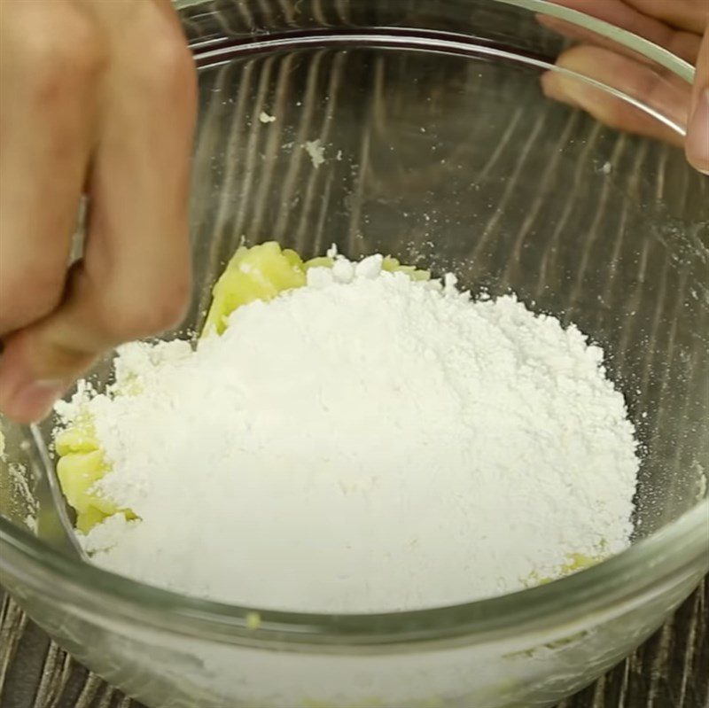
depth reading for the white flour powder	42.9cm
range to pixel (144,363)	45.9cm
estimated depth of pixel (391,154)	48.6cm
pixel (576,1) camera distance	48.2cm
pixel (275,422) range from camera	43.7cm
line length pixel (144,363) to the white flour powder at pixel (365,451)	7.6cm
